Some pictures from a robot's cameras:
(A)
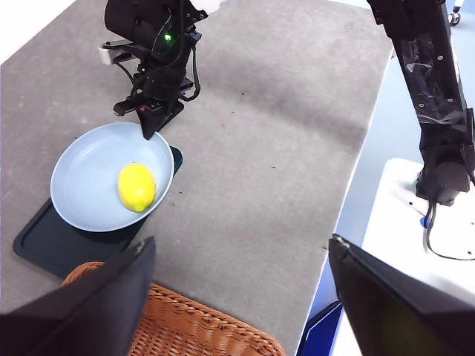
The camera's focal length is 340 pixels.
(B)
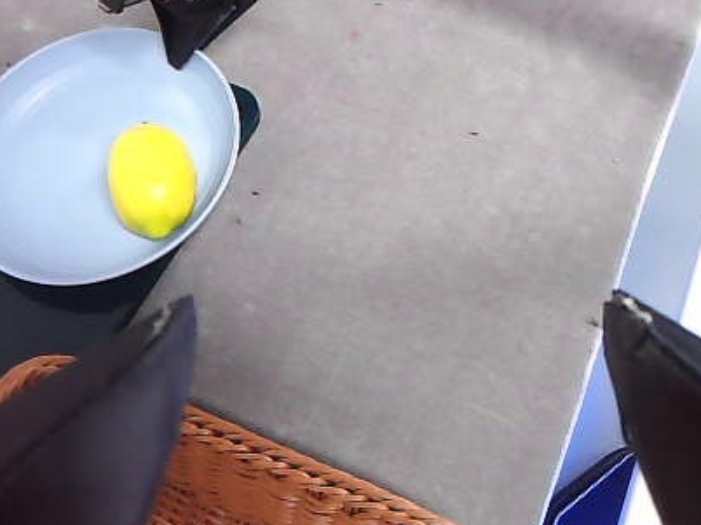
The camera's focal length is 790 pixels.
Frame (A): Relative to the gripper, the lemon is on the left.
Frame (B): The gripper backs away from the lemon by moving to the right.
